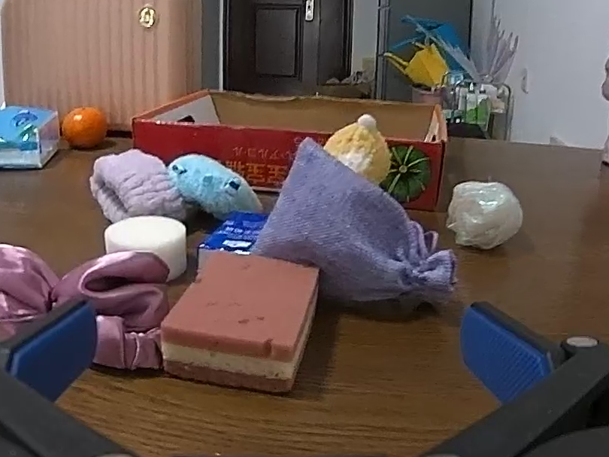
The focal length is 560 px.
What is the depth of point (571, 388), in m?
0.07
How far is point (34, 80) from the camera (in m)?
0.80
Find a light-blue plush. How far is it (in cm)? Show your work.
Pixel: (213, 188)
Edges: (202, 211), (225, 166)
Size in pixels = sqrt((225 - 202)^2 + (211 - 166)^2) = 51 px
Actual size ≈ 4.2 cm
Depth = focal length * actual size / size in pixels = 560 * 4.2 / 51 = 46.1 cm
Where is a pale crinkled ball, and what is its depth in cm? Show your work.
Pixel: (486, 214)
Edges: (483, 250), (486, 181)
Size in pixels = sqrt((486 - 483)^2 + (250 - 181)^2) = 69 px
Actual size ≈ 5.7 cm
Depth = focal length * actual size / size in pixels = 560 * 5.7 / 69 = 46.3 cm
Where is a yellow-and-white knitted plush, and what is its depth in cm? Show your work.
Pixel: (359, 147)
Edges: (340, 128), (390, 162)
Size in pixels = sqrt((390 - 340)^2 + (162 - 128)^2) = 60 px
Actual size ≈ 5.0 cm
Depth = focal length * actual size / size in pixels = 560 * 5.0 / 60 = 46.7 cm
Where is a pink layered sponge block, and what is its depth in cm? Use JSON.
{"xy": [242, 327], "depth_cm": 28.1}
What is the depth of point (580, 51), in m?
1.43
